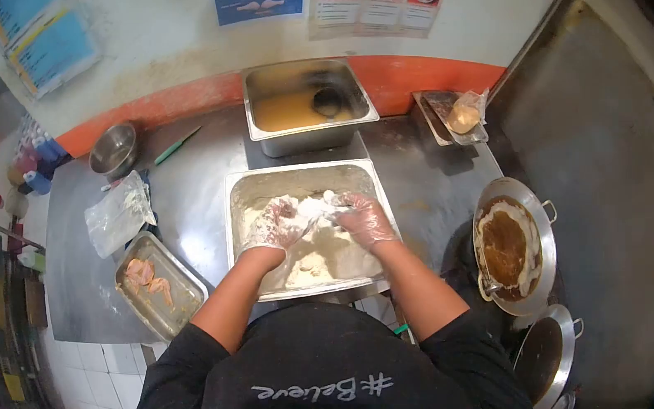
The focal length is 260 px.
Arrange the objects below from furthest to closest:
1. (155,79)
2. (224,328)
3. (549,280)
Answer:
1. (549,280)
2. (155,79)
3. (224,328)

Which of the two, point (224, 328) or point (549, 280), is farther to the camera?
point (549, 280)

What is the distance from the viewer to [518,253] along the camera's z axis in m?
0.710

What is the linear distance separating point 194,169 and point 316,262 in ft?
1.476

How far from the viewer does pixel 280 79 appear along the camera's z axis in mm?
693

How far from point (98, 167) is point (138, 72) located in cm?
37.1

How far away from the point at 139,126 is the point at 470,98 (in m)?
1.185

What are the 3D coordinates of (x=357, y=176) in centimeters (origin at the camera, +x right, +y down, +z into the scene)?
(7.0, -6.4, 57.5)

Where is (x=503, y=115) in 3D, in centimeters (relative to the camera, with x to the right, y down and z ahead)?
(100.7, -49.0, 112.4)

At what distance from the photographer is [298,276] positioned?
565mm

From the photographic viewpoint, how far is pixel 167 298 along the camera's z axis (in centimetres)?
52.5

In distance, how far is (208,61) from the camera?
57.3 cm

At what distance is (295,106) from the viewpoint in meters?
0.743

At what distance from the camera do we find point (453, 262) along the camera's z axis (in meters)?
0.877

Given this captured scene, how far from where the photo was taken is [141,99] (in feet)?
1.903

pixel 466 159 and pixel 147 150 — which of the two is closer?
pixel 147 150

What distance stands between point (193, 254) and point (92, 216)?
0.381m

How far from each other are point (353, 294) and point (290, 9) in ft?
2.401

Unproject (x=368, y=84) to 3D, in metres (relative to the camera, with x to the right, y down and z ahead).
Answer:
(0.166, -0.479, 0.929)

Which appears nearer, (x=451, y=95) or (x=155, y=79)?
(x=155, y=79)

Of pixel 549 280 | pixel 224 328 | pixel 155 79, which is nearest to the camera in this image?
pixel 224 328

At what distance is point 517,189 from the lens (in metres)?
0.783

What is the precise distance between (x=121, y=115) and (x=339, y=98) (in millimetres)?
716
